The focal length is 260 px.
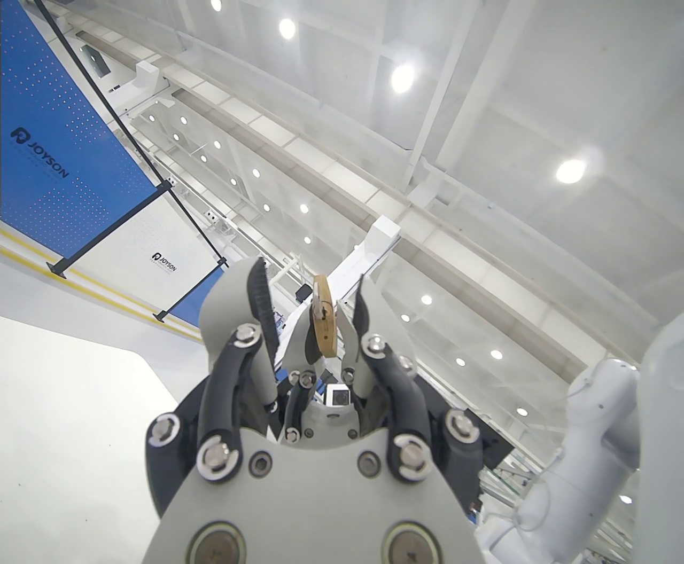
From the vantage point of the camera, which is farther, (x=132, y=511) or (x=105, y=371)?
(x=105, y=371)

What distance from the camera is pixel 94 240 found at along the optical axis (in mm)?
2012

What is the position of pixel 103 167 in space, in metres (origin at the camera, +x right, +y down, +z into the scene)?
(-1.589, -0.846, 1.744)

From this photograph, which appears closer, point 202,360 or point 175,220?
point 175,220

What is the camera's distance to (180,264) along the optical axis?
9.716ft

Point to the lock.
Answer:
[323,320]

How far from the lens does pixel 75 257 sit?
1969mm

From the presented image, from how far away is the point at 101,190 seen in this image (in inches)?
71.80

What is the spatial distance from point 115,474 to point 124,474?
0.015 meters

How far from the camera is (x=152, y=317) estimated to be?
118.34 inches

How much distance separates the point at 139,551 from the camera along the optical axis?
0.240 m

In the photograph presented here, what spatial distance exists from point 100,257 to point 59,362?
2379 millimetres

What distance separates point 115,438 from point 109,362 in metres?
0.193

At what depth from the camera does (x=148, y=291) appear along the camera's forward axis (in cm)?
284.3

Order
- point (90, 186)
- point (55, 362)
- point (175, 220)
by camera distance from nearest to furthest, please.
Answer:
point (55, 362) → point (90, 186) → point (175, 220)

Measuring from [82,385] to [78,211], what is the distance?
84.12 inches

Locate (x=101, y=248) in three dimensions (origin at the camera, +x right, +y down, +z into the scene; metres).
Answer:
(-1.910, -0.314, 2.106)

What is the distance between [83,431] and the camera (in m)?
0.311
